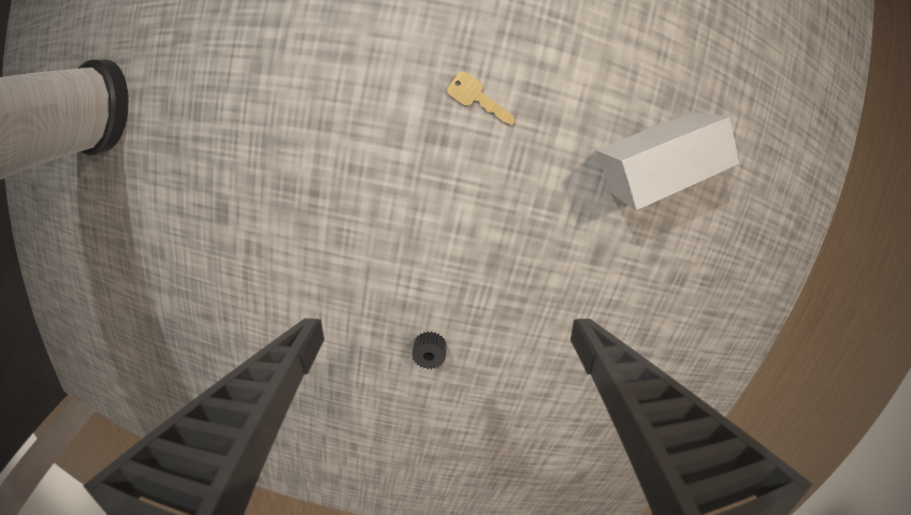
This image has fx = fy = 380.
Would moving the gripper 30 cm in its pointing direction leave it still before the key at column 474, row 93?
Nope.
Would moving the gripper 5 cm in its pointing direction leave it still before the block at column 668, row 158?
Yep.
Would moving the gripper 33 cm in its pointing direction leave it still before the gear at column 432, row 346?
Nope.
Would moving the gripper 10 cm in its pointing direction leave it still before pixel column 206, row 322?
Yep.
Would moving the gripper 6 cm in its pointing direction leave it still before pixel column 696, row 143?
Yep.
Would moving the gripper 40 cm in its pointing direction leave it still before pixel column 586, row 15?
Nope.
